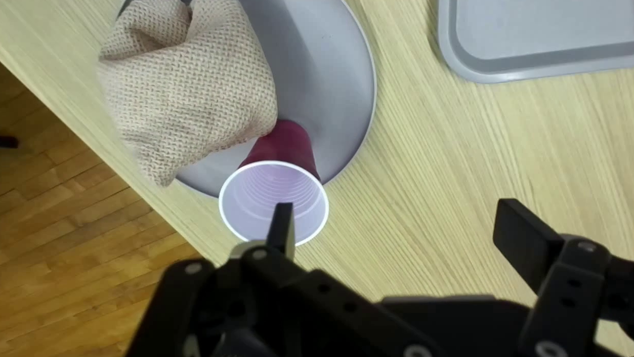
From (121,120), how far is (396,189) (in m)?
0.296

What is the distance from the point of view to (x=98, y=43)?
37.0cm

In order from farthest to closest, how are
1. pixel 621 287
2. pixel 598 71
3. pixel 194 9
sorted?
pixel 598 71
pixel 194 9
pixel 621 287

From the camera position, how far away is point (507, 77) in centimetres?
35.7

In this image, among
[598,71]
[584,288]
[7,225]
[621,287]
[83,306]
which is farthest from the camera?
[83,306]

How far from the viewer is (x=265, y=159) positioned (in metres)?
0.306

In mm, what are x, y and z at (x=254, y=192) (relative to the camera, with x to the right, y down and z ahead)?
(-60, 14, 364)

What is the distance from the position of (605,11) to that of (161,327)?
0.436 metres

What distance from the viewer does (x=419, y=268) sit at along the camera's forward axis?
1.673 feet

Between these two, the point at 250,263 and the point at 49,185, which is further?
the point at 49,185

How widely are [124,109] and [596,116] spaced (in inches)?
18.22

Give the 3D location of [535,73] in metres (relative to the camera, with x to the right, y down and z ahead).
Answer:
(0.210, -0.101, 0.355)

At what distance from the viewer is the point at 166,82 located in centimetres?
29.7

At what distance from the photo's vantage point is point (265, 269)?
10.5 centimetres

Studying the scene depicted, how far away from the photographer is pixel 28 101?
116.5 cm

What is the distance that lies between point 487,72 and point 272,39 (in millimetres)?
210

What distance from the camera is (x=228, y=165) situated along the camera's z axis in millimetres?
429

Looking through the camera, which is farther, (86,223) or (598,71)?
(86,223)

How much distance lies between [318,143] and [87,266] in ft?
4.885

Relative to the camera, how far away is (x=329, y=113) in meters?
0.395

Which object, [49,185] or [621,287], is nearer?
[621,287]

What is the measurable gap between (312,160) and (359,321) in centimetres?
27.0

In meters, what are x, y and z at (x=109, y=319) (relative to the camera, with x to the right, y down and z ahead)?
(-0.916, 0.624, 1.678)
